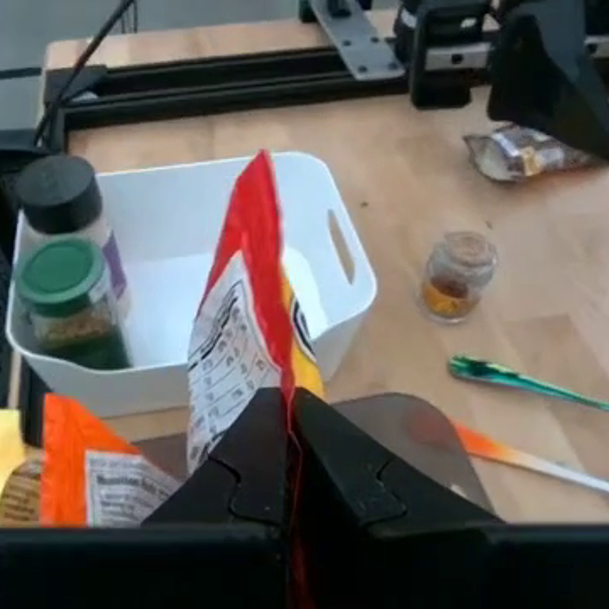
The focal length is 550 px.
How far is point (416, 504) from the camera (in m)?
0.061
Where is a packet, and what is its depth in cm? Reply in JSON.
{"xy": [516, 153], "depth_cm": 44.0}
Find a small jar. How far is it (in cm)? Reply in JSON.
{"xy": [460, 268], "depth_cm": 33.5}
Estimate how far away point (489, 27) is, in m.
0.267
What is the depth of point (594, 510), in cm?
29.1
